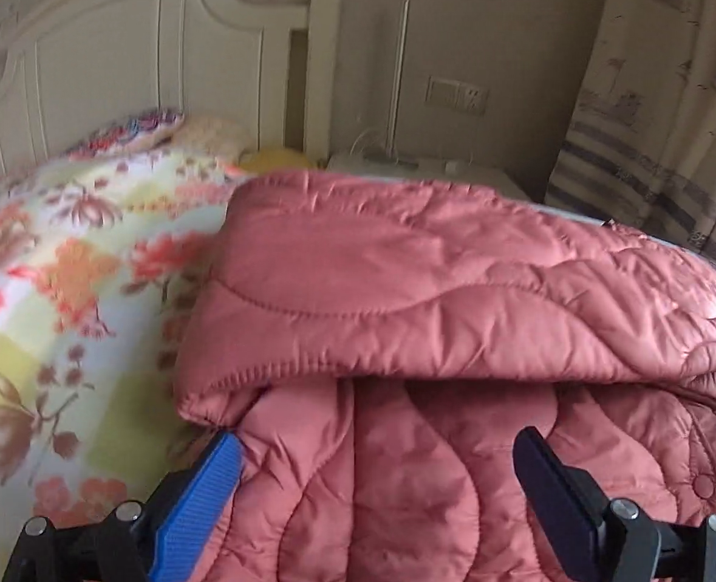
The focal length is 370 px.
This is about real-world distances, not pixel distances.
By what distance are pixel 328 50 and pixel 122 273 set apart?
0.87 m

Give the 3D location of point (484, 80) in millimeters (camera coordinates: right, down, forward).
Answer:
(344, -610, 906)

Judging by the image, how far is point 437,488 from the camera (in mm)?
118

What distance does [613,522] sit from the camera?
2.19 inches

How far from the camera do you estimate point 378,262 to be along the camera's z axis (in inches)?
6.14

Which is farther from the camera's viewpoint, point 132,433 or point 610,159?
point 610,159

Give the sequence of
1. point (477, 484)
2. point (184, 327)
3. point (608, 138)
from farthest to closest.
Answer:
1. point (608, 138)
2. point (184, 327)
3. point (477, 484)

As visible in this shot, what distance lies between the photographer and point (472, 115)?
970 millimetres

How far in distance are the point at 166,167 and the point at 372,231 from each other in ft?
1.00

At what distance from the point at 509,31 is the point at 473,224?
1.01 metres

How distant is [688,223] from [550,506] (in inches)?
27.40

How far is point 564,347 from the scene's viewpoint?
0.13 metres

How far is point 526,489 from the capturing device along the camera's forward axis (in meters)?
0.09

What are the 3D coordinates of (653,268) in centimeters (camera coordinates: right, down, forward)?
(18.5, -2.1, 18.3)

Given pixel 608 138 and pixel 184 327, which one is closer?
pixel 184 327

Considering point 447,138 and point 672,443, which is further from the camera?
point 447,138

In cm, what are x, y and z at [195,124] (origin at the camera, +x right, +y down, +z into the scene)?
(-43.2, -45.3, 86.5)

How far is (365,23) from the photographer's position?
82.9 cm

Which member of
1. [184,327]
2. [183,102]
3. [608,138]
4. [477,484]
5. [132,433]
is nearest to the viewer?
[477,484]

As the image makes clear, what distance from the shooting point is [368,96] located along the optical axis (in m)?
0.95

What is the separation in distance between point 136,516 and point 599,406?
0.19 m

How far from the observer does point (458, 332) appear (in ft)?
0.43

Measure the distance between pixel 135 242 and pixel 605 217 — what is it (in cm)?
91.1
